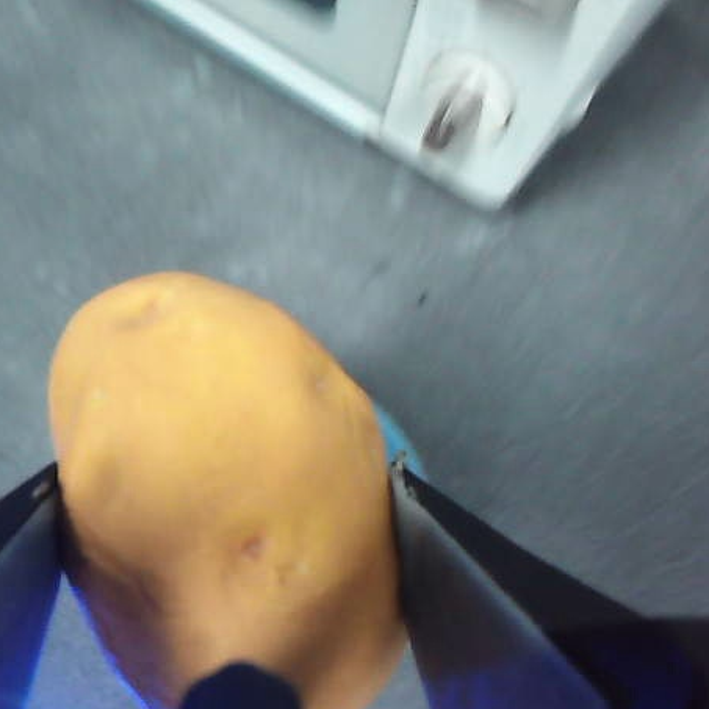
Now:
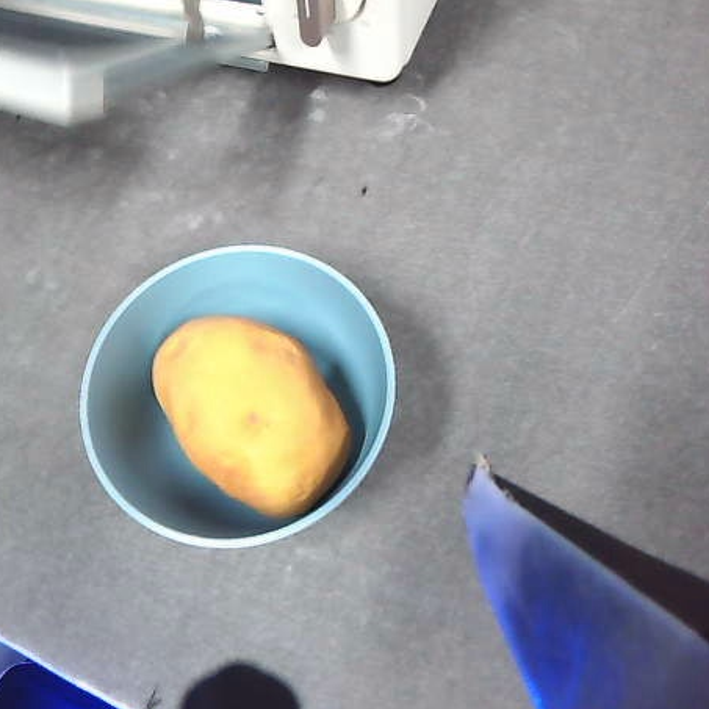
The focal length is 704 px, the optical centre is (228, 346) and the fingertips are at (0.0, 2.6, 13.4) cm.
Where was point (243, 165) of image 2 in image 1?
[302, 226]
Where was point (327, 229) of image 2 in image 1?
[374, 329]
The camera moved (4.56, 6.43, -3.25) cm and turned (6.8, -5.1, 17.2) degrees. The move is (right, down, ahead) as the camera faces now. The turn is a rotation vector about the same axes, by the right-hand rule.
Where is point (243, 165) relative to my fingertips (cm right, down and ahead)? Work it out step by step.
Same point in image 1: (302, 226)
Lens distortion: small
Without the rotation = (302, 226) rotated by (-6.8, 5.1, -17.2) degrees = (337, 283)
Parallax in y = 283 - 165 = 118 px
Pixels from centre = 283 - 346 = -63 px
Depth = (focal length * move down - pixels from centre * move ahead) / parallax = (704 * 6.43 - (-63) * (-3.25)) / 118 = (4526.72 - 204.75) / 118 = 4321.97 / 118 = 36.6 cm
Right of the camera = (x - centre x) * depth / focal length = (243 - 228) * 36.6 / 704 = 0.8 cm
Down from the camera = (y - centre y) * depth / focal length = (165 - 346) * 36.6 / 704 = -9.4 cm
From the fingertips = (right, down, depth) - fingertips = (0.8, -9.4, 36.6) - (0.0, 2.6, 13.4) = (0.8, -12.0, 23.2) cm
If I closed now, would that point be between the fingertips? no
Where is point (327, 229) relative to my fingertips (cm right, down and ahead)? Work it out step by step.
Same point in image 1: (374, 329)
Lens distortion: small
Without the rotation = (374, 329) rotated by (-6.8, 5.1, -17.2) degrees = (441, 359)
Parallax in y = 359 - 229 = 130 px
Pixels from centre = 359 - 346 = 13 px
Depth = (focal length * move down - pixels from centre * move ahead) / parallax = (704 * 6.43 - 13 * (-3.25)) / 130 = (4526.72 - (-42.25)) / 130 = 4568.97 / 130 = 35.1 cm
Right of the camera = (x - centre x) * depth / focal length = (327 - 228) * 35.1 / 704 = 4.9 cm
Down from the camera = (y - centre y) * depth / focal length = (229 - 346) * 35.1 / 704 = -5.8 cm
From the fingertips = (right, down, depth) - fingertips = (4.9, -5.8, 35.1) - (0.0, 2.6, 13.4) = (4.9, -8.4, 21.7) cm
If I closed now, would that point be between the fingertips? no
